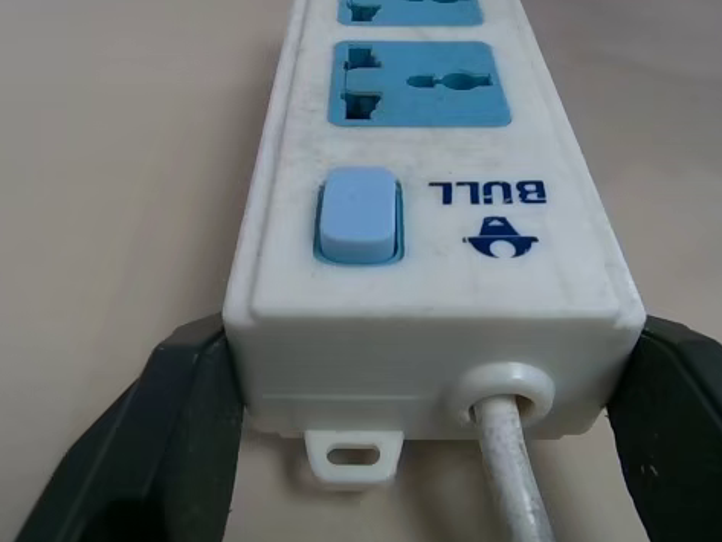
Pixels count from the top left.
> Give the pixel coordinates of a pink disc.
not visible
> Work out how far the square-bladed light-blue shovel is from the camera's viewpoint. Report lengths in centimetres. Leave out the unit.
not in the image
